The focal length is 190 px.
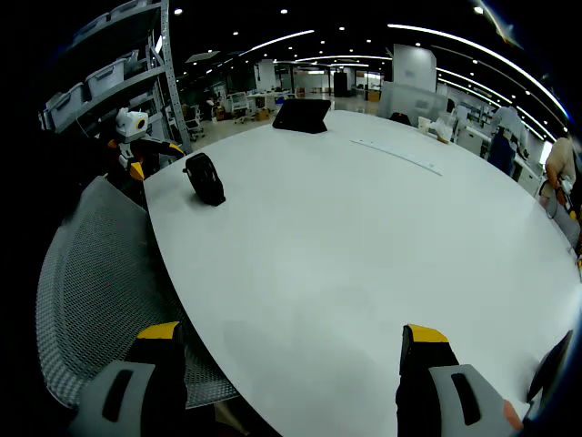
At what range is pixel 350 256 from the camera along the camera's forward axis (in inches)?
9.05

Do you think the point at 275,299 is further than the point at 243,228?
No

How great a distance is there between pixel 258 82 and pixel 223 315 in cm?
588.9

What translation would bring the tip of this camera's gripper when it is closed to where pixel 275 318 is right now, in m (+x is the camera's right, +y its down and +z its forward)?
(-0.021, 0.026, 0.054)

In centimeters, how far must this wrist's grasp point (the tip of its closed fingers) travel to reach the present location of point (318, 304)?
6.8

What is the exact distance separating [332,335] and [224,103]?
4922mm

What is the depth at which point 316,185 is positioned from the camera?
1.147 ft

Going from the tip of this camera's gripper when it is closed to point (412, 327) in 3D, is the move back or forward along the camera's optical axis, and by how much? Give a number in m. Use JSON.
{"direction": "back", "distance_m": 0.033}

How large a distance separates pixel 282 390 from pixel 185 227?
0.922 feet

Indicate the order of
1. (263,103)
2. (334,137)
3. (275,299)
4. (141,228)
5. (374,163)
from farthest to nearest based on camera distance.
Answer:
(263,103), (334,137), (374,163), (141,228), (275,299)

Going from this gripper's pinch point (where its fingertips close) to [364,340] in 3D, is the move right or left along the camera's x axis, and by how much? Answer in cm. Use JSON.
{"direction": "right", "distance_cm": 6.4}

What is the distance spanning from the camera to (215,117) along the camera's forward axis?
3.831 meters

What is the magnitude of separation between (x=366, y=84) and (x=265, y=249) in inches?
244.24

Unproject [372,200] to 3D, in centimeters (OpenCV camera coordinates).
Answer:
(13.6, -5.2, 30.8)

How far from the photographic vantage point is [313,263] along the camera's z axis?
225 millimetres

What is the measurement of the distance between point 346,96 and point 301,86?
1.394 meters

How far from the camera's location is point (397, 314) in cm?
16.9

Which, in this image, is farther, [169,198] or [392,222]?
[169,198]

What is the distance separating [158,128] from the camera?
849 millimetres

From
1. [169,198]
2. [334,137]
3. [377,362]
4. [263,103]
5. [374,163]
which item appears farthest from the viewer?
[263,103]

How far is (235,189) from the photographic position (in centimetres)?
35.8

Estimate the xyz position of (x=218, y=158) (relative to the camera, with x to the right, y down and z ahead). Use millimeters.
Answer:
(-211, -205, 493)

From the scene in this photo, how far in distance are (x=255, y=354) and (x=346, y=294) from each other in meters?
0.111

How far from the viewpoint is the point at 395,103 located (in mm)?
872

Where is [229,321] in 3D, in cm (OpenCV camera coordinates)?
(-6.6, 9.4, 17.7)

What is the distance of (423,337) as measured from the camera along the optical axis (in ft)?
0.256

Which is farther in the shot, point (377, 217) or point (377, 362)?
point (377, 217)
